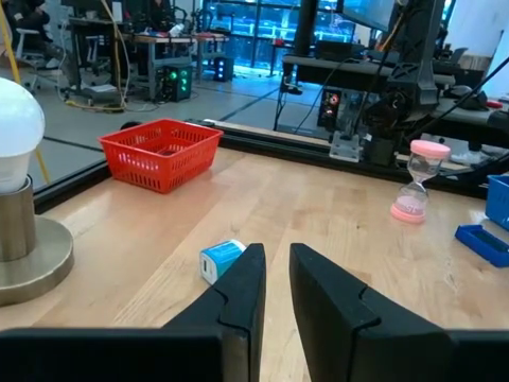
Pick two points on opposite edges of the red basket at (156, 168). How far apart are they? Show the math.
Real span ≈ 15.6 cm
Edges: (111, 171), (218, 139)
Apparent span = √((218 − 111)² + (171 − 139)²) = 112 px
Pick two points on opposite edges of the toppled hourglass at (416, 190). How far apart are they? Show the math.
Real span ≈ 10.3 cm
Edges: (407, 222), (432, 142)
Apparent span = √((432 − 407)² + (222 − 142)²) = 84 px
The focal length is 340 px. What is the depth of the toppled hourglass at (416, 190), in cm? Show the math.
Depth = focal length × real span / apparent span = 340 × 10.3 / 84 = 41.7 cm
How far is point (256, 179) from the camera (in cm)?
51.0
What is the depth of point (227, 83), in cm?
476.4
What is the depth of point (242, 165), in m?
0.560
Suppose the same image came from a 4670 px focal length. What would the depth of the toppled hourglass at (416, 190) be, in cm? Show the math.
Depth = focal length × real span / apparent span = 4670 × 10.3 / 84 = 572.6 cm
